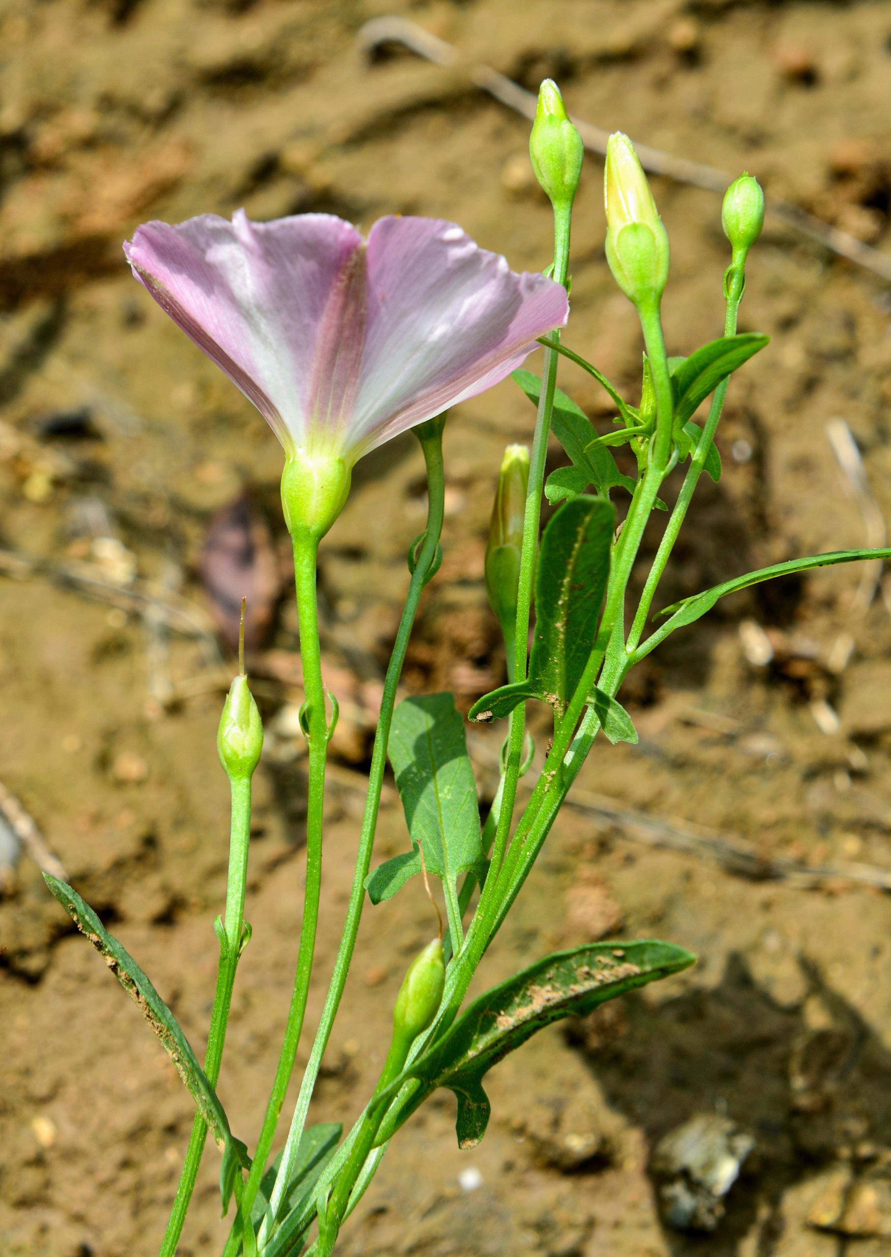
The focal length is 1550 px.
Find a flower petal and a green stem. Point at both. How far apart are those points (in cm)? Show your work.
Flower petal: pixel (250, 299), depth ≈ 9.3 cm
Green stem: pixel (374, 806), depth ≈ 10.0 cm
Gap in the image plane ≈ 3.2 cm
Depth gap = 10.0 − 9.3 = 0.7 cm
Total distance = √(gap in the image plane² + depth gap²) = √(3.2² + 0.7²) = 3.3 cm
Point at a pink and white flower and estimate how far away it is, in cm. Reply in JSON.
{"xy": [347, 317], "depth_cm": 9.3}
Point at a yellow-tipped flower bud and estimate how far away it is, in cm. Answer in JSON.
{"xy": [508, 536], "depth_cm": 10.7}
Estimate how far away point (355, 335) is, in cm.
9.4
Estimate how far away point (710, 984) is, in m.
0.15
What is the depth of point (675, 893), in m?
0.16
